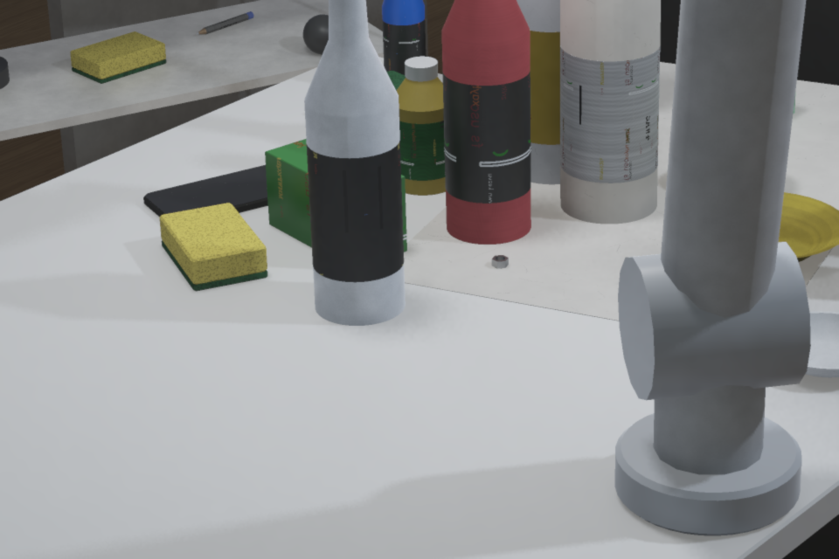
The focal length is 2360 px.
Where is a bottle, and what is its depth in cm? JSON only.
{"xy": [422, 127], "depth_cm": 214.8}
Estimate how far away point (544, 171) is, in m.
2.19
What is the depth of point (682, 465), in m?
1.65
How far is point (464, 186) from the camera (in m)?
2.06
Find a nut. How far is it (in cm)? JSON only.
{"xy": [500, 261], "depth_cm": 202.9}
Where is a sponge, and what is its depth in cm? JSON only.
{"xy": [213, 246], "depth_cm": 201.8}
